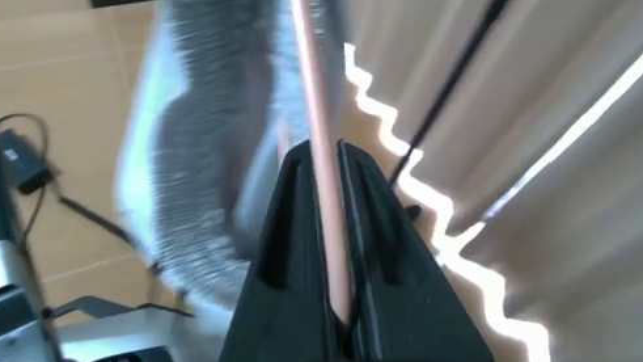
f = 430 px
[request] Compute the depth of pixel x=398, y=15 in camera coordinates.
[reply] 111 cm
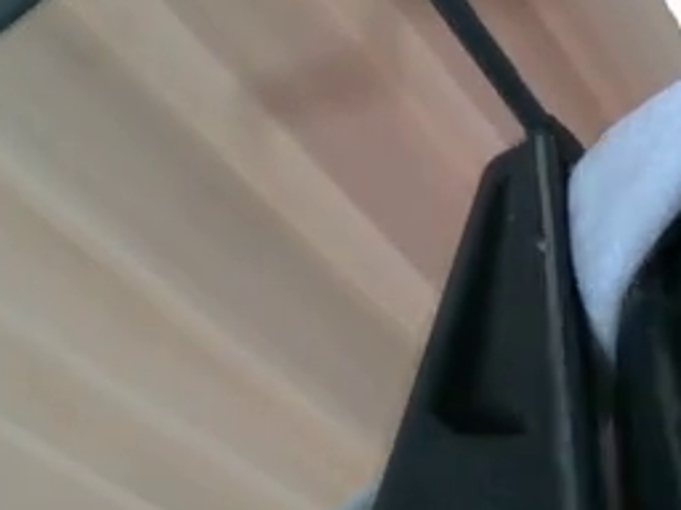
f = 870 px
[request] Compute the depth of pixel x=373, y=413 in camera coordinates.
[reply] 112 cm
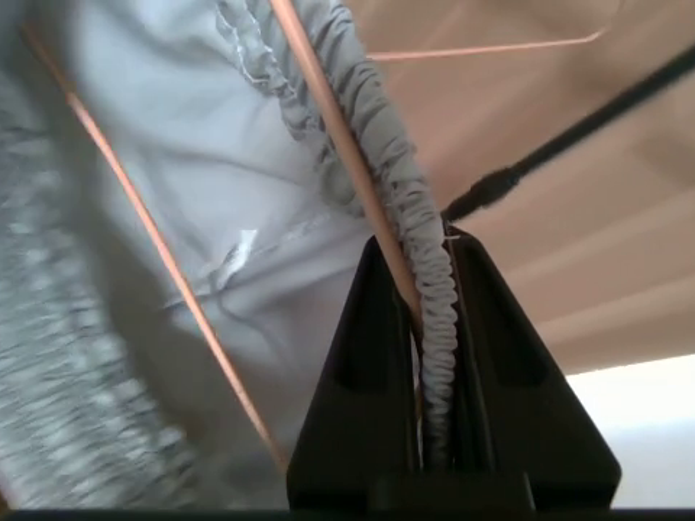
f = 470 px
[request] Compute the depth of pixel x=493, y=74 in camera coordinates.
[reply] 74 cm
